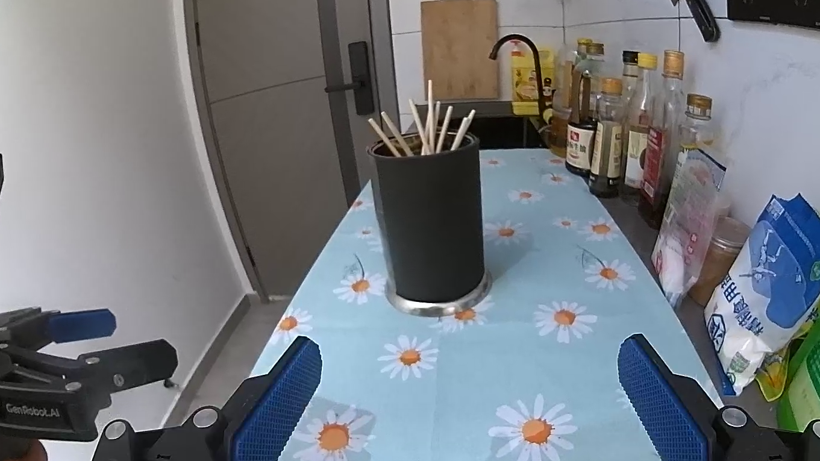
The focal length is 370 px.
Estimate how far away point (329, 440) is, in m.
0.245
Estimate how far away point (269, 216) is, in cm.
153.8
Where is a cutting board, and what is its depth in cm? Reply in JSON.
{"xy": [460, 28], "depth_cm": 112.0}
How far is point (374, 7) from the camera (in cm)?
110.5
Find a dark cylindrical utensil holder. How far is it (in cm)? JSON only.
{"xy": [427, 197], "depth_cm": 32.0}
